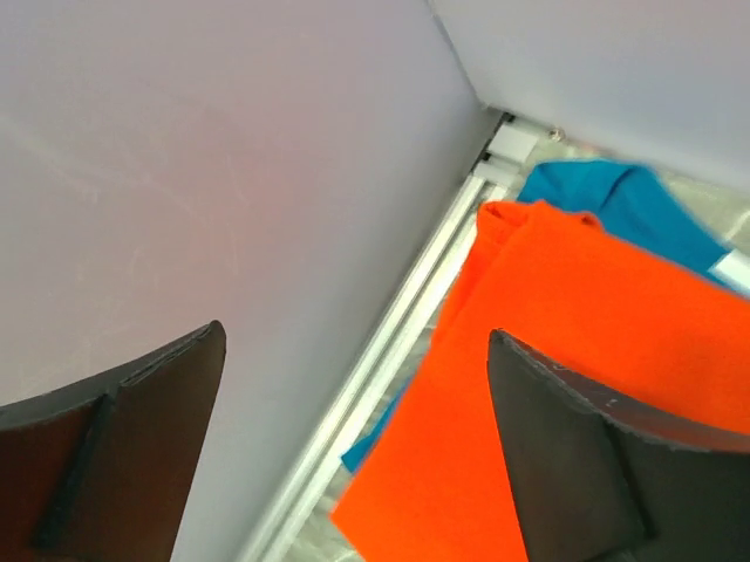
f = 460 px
Compared with the fingertips, the orange cloth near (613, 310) sits off to the side by 11.5 cm right.
The gap between the jaw tips and the small white tag near (733, 268) is about 17.9 cm.
Along the tool axis, the orange cloth sits beyond the tool tip by 4.3 cm.
